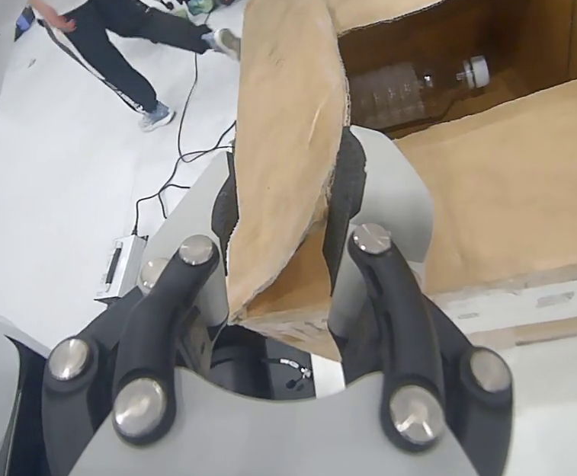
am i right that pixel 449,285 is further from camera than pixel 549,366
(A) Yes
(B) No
B

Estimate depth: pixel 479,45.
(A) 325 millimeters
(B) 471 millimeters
A

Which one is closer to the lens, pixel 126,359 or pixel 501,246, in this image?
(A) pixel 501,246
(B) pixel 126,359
B

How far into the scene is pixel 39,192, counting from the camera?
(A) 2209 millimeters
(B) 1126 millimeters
A

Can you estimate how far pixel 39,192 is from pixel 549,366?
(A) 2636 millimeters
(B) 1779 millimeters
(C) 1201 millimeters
A

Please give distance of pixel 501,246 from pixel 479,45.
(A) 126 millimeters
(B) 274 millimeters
B

